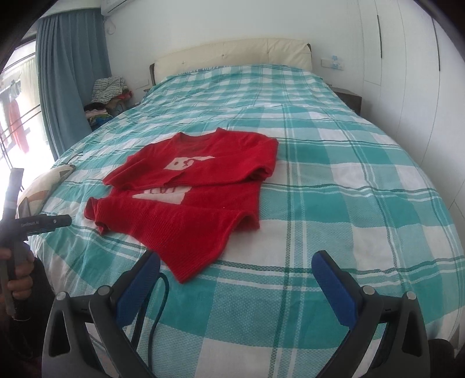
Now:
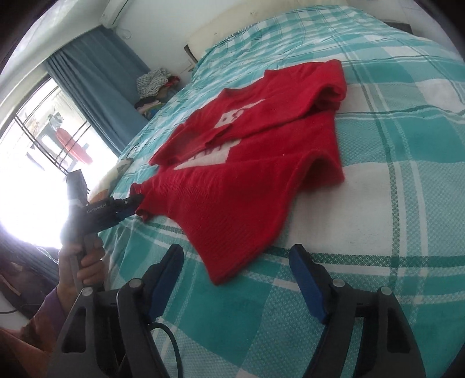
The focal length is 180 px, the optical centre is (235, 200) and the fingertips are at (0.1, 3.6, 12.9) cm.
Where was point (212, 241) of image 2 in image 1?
[175, 256]
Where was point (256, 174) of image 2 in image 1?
[206, 219]
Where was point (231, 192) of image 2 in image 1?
[189, 226]
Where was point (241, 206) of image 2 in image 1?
[196, 236]
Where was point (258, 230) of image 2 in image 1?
[206, 250]
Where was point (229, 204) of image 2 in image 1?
[187, 234]
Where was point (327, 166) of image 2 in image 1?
[251, 219]
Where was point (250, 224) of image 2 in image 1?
[201, 247]
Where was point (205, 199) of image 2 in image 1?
[168, 229]
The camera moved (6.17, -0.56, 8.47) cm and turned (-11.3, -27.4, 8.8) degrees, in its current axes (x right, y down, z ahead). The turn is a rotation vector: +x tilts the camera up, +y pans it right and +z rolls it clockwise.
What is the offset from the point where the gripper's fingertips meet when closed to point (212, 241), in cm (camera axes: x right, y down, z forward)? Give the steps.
Match in image 1: (175, 256)
Lens distortion: too large to triangulate
Depth ≈ 15.3 cm
Right of the camera = (x - centre x) * depth / focal length = (212 - 235) * 15.3 / 180 = -2.0 cm
Down from the camera = (y - centre y) * depth / focal length = (241 - 200) * 15.3 / 180 = 3.5 cm
Offset = (right, down, depth) - fingertips = (-2.0, 3.5, 15.3) - (0.1, 3.6, 12.9) = (-2.1, -0.1, 2.4) cm
Between the fingers? no
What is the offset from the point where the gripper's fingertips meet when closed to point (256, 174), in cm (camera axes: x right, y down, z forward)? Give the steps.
Match in image 1: (206, 219)
Lens distortion: small
With the camera's turn undone = (206, 219) rotated by (11.3, 27.4, -8.8) degrees = (295, 180)
Parallax in x = 295 - 256 = 39 px
Pixels from centre = 295 - 235 = 60 px
Depth = (focal length * move right - pixels from centre * move ahead) / parallax = (180 * 6.17 - 60 * 8.47) / 39 = (1110.6 - 508.2) / 39 = 602.4 / 39 = 15.4 cm
Right of the camera = (x - centre x) * depth / focal length = (256 - 235) * 15.4 / 180 = 1.8 cm
Down from the camera = (y - centre y) * depth / focal length = (174 - 200) * 15.4 / 180 = -2.2 cm
Offset = (right, down, depth) - fingertips = (1.8, -2.2, 15.4) - (0.1, 3.6, 12.9) = (1.7, -5.8, 2.5) cm
Between the fingers? no
